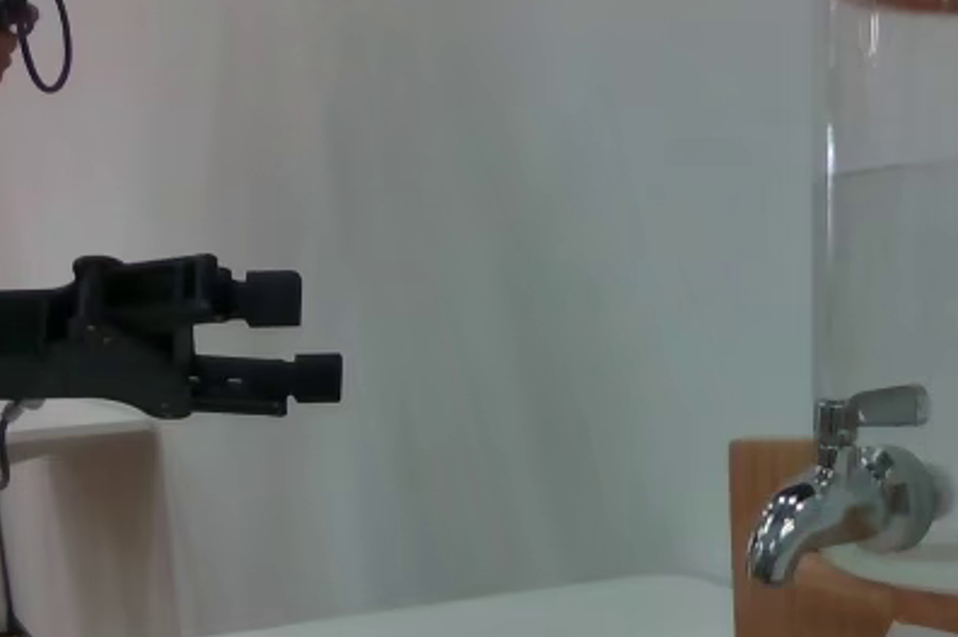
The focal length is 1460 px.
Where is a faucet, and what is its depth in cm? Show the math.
Pixel: (872, 495)
Endpoints: (820, 404), (852, 540)
Size in the image = √((852 − 820)² + (540 − 404)²) = 140 px
Physical size ≈ 4.4 cm
Distance from the camera = focal length × physical size ÷ size in the image = 1460 × 4.4 ÷ 140 = 45.9 cm
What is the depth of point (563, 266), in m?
1.121
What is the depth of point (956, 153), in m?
0.434
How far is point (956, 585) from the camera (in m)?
0.457
